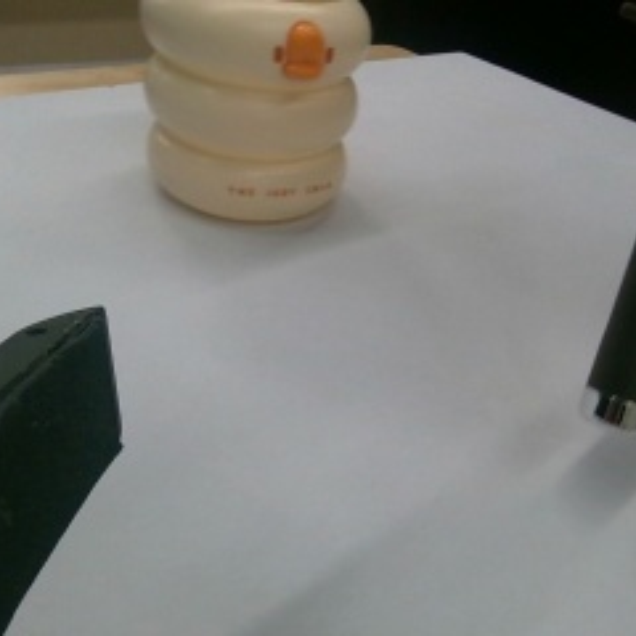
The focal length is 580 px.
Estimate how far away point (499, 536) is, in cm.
17.1
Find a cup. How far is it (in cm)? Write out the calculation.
Location: (247, 120)
Edge pixels: (152, 111), (353, 111)
Apparent size = 353 − 152 = 201 px
Physical size ≈ 9.3 cm
Depth = focal length × physical size / apparent size = 580 × 9.3 / 201 = 26.8 cm
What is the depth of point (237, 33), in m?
0.225
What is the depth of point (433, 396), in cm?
21.3
